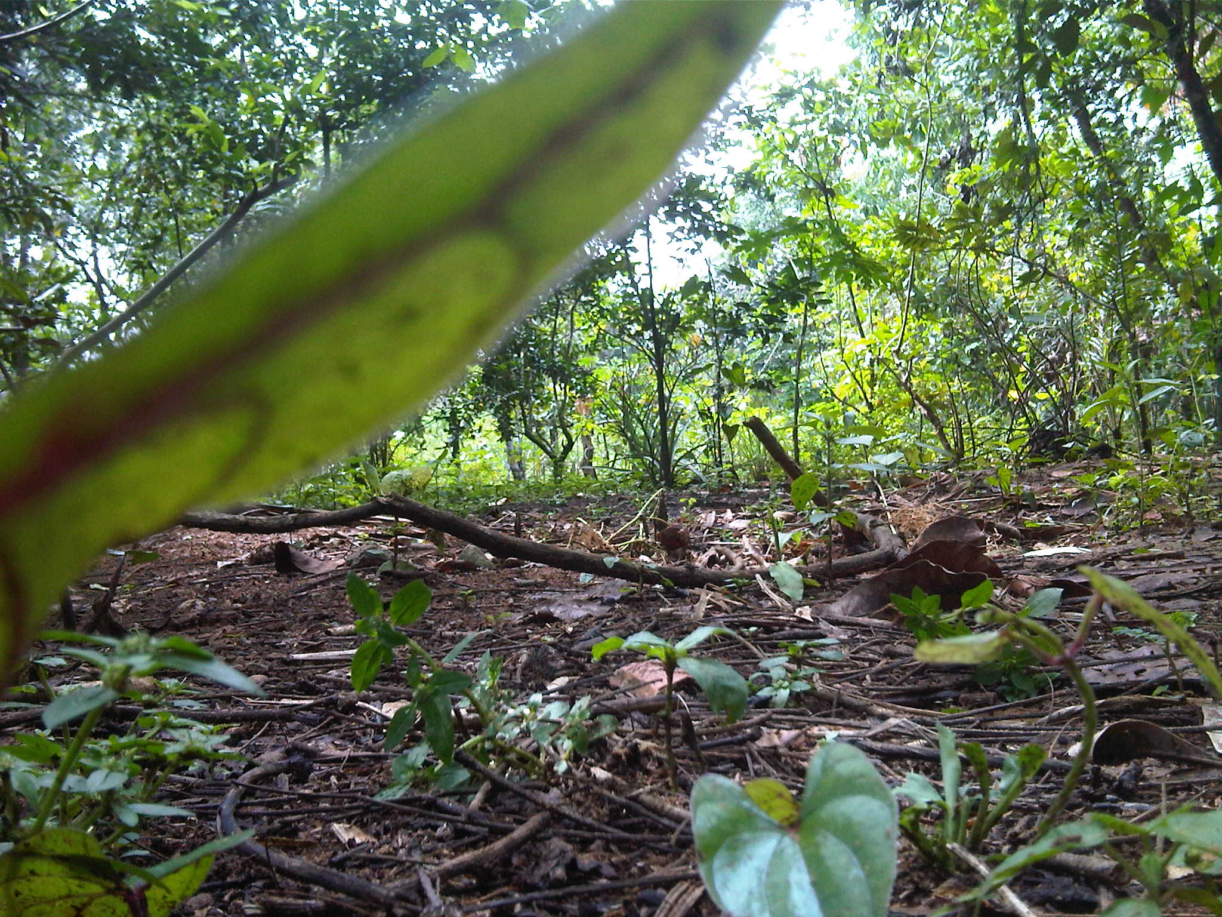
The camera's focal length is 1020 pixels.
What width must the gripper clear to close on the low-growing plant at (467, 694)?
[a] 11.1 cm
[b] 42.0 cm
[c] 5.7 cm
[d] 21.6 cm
[a]

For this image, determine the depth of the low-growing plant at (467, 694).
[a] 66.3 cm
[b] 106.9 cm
[a]

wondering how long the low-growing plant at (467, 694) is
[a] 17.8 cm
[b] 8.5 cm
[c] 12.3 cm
[a]

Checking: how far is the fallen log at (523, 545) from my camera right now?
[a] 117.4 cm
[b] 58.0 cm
[a]

